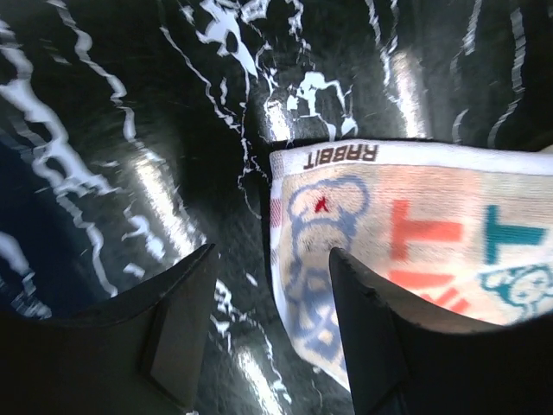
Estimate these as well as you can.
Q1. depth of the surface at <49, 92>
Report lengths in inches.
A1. Around 6.1 inches

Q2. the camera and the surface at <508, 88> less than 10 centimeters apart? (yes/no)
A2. No

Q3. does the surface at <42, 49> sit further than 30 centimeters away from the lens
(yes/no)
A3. No

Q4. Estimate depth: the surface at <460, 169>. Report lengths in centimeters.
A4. Around 19.3 centimeters

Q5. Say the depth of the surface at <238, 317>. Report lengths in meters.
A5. Around 0.219 meters

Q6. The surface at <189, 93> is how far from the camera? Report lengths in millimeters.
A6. Around 166 millimeters

